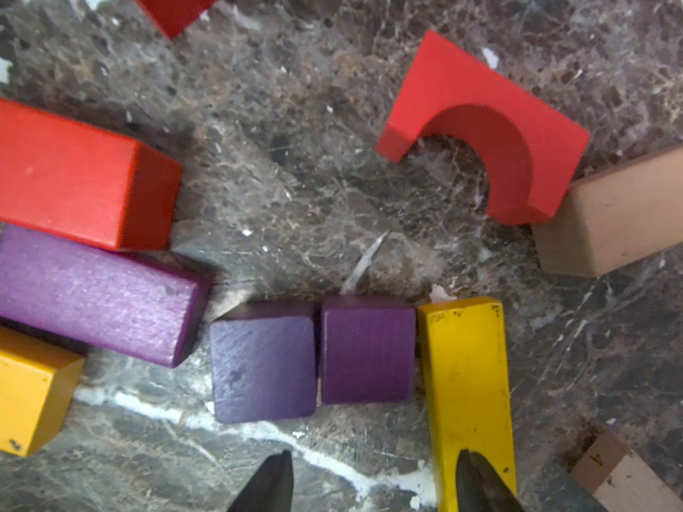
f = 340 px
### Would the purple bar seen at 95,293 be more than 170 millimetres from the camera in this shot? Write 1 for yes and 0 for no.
0

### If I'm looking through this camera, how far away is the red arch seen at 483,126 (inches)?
4.5

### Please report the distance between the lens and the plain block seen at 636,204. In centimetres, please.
10.7

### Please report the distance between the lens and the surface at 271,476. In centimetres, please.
8.3

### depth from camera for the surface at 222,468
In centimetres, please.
13.2

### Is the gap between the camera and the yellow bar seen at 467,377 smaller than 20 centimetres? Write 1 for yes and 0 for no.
1

